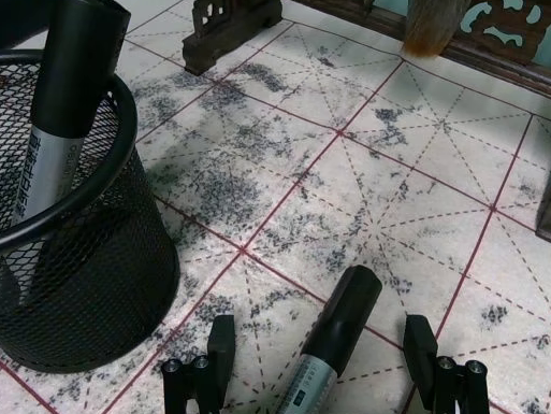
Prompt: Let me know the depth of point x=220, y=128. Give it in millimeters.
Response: 268 mm

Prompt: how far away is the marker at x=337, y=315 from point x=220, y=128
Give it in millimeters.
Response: 145 mm

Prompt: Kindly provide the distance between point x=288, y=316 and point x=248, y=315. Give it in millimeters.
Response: 18 mm

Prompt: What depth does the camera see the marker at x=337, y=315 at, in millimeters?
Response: 177 mm

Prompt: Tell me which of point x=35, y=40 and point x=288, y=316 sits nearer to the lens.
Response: point x=288, y=316

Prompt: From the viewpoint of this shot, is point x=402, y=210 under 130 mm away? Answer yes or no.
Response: no

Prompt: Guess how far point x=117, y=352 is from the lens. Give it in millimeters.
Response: 182 mm

